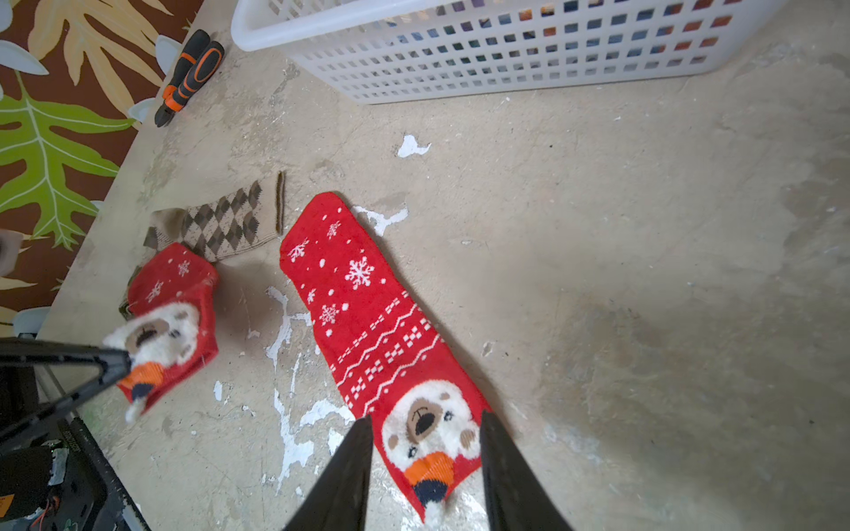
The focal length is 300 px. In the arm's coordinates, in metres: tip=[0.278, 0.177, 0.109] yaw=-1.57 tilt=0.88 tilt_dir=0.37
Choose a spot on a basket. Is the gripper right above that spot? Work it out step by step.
Basket: at (403, 50)
Spot straight below the gripper: (489, 407)
Gap right in the picture ≈ -0.028 m
Gap up in the picture ≈ 0.205 m
Picture right, in the arm's axes = (cos(yaw), sin(yaw)) = (cos(-1.57), sin(-1.57)) = (0.001, -1.000)
Picture up, in the arm's axes = (-sin(yaw), cos(yaw)) = (1.000, 0.001)
Move = gap right × picture right + gap up × picture up = -0.028 × (0.001, -1.000) + 0.205 × (1.000, 0.001) = (0.205, 0.028) m
Goal = tip + move = (0.278, 0.177) + (0.205, 0.028) = (0.483, 0.205) m
Length of the move = √(0.205² + 0.028²) = 0.207 m
Lined up (within 0.02 m)? 0.207 ≥ 0.02, so no
